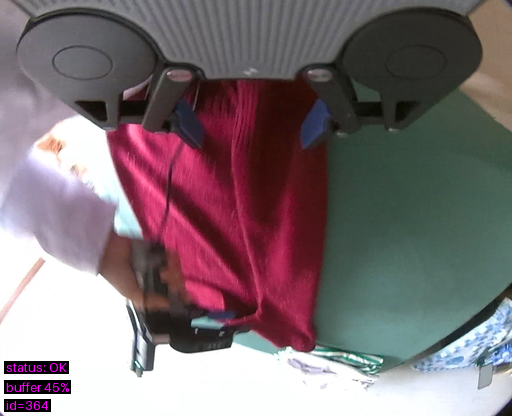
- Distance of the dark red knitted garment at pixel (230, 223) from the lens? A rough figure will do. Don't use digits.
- thirty-one centimetres
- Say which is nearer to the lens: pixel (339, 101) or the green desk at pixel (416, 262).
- pixel (339, 101)
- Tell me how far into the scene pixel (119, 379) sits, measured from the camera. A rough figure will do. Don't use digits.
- fifty-nine centimetres
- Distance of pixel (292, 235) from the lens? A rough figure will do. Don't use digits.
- twenty-six centimetres
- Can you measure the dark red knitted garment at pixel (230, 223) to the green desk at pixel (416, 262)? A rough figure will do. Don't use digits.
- twenty-four centimetres
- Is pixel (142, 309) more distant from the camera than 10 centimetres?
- yes
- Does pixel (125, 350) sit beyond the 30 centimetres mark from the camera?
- yes
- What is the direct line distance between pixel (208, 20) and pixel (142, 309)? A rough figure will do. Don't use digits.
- thirty centimetres
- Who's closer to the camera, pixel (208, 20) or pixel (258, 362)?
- pixel (208, 20)
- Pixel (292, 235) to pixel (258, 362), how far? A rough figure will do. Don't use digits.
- sixty-six centimetres
